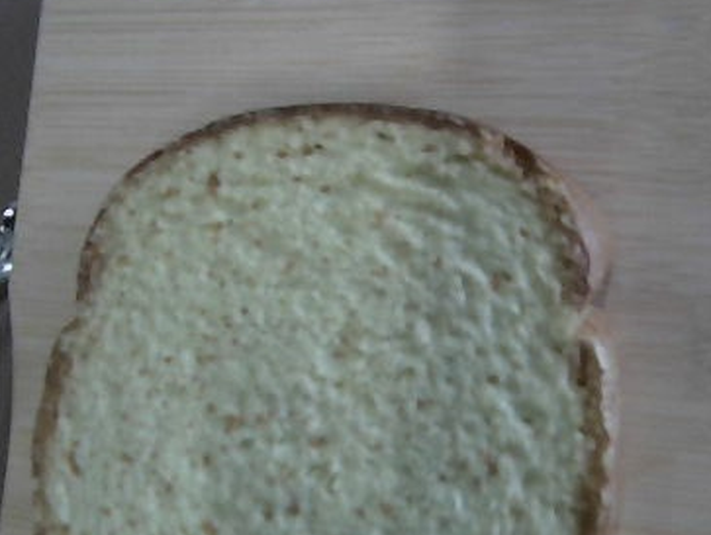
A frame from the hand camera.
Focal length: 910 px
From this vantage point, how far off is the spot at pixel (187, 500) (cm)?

Its depth is about 17.6 centimetres.

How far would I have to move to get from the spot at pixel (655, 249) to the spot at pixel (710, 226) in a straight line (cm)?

That's roughly 1.1 centimetres.

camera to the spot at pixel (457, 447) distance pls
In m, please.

Its depth is about 0.162 metres.

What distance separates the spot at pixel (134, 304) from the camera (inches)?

That's 7.2 inches.

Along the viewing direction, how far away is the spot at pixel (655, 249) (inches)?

That's 6.7 inches.

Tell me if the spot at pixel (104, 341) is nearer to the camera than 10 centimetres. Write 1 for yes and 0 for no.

0

